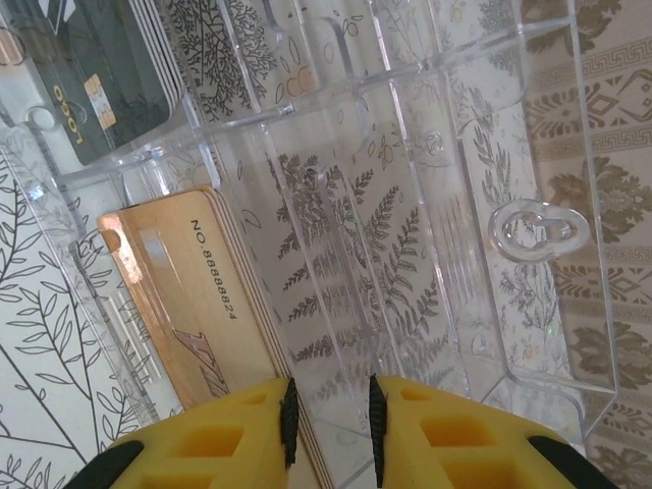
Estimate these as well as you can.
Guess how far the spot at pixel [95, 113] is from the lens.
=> 9.4 cm
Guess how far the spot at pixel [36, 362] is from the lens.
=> 10.8 cm
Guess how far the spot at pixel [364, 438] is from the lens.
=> 18.6 cm
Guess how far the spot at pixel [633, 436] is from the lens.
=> 36.2 cm
